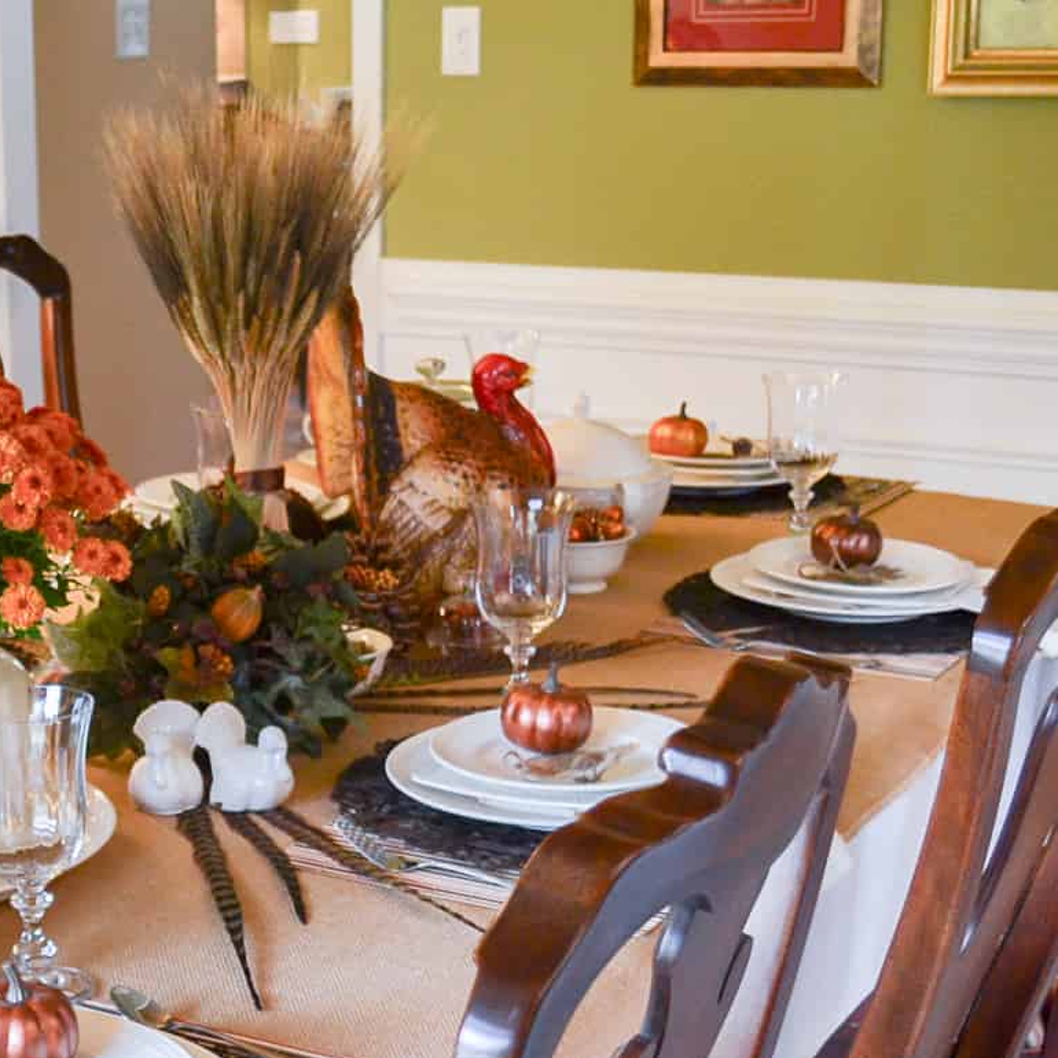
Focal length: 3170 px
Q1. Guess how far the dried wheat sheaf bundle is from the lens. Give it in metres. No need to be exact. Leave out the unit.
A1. 2.9

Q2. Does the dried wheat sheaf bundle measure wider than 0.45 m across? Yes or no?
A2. no

